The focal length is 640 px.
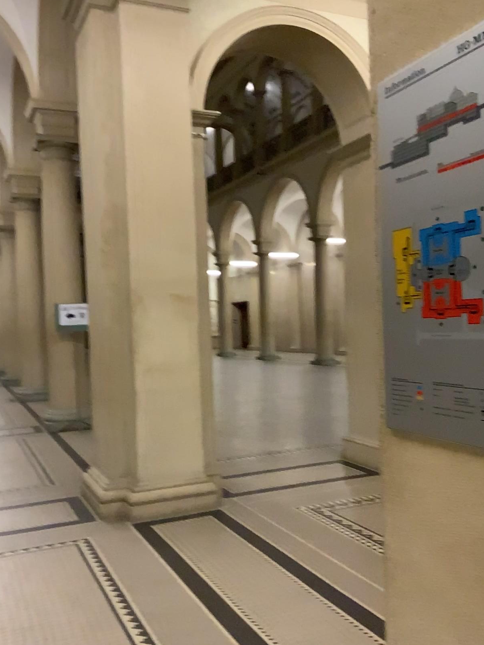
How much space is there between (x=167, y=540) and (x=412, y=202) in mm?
3388

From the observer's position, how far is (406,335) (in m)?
1.61

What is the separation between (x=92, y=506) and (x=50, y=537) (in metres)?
0.46

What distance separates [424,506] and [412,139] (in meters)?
0.90

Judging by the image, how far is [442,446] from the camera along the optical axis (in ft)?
4.96

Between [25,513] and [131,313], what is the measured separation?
1.71m

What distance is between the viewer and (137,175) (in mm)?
4949

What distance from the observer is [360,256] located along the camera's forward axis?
1758 mm

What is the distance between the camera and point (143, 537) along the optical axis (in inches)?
173

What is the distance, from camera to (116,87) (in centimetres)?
489

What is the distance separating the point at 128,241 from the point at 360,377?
341 cm

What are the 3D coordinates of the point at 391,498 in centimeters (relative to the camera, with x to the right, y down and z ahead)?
(38, 45, 165)

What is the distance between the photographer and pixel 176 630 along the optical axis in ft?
9.94

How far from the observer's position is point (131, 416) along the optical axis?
15.9 feet

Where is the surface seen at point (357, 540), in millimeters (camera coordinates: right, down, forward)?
(763, 1434, 4212)

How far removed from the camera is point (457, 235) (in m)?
1.45

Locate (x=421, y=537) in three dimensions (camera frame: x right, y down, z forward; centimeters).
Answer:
(45, 54, 160)

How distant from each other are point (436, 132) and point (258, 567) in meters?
3.00
